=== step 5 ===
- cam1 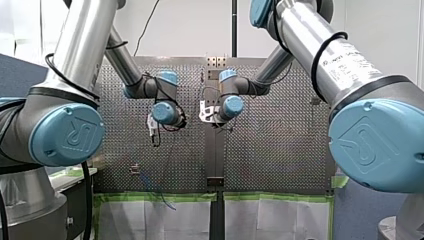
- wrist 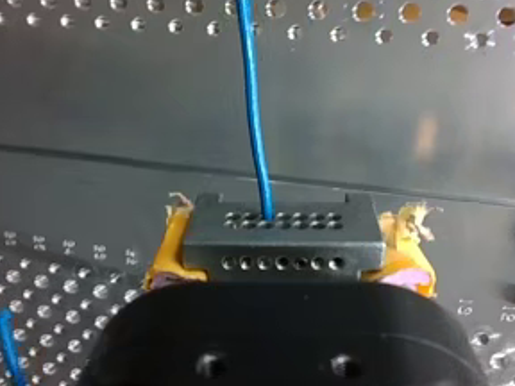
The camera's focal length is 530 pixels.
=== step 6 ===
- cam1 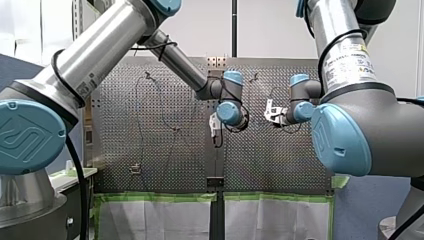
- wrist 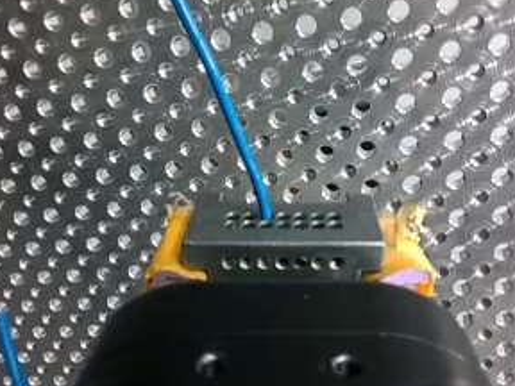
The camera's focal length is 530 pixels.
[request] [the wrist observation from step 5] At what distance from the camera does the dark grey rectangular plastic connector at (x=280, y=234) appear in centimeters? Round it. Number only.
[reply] 12
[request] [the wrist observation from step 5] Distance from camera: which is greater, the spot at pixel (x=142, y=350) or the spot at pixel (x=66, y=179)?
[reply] spot at pixel (x=66, y=179)
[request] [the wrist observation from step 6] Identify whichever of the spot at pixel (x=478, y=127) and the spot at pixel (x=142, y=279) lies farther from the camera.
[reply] spot at pixel (x=142, y=279)
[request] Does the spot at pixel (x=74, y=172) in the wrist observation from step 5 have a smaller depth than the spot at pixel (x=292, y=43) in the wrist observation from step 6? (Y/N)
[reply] N
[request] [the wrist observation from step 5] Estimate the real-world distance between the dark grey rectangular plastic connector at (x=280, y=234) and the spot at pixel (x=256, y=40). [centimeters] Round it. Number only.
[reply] 16
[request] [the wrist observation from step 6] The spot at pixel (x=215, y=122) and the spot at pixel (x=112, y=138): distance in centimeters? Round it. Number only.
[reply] 6
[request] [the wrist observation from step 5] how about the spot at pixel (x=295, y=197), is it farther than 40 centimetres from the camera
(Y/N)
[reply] N
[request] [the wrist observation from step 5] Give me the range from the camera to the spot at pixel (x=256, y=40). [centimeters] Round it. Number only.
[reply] 25
